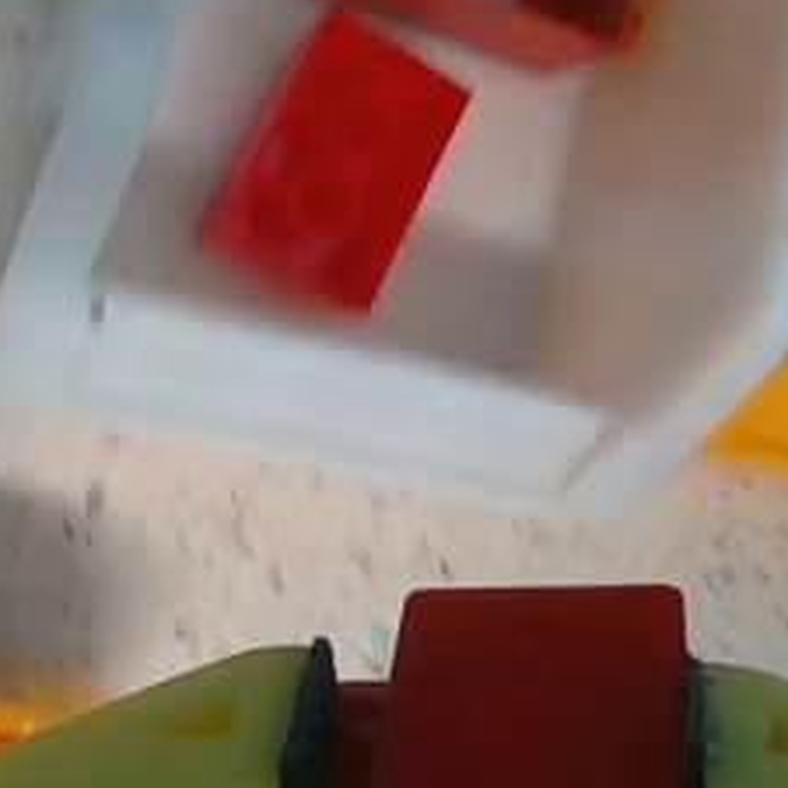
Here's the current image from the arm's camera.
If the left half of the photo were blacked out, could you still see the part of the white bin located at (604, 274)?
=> yes
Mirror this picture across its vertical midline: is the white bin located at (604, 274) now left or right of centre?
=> left
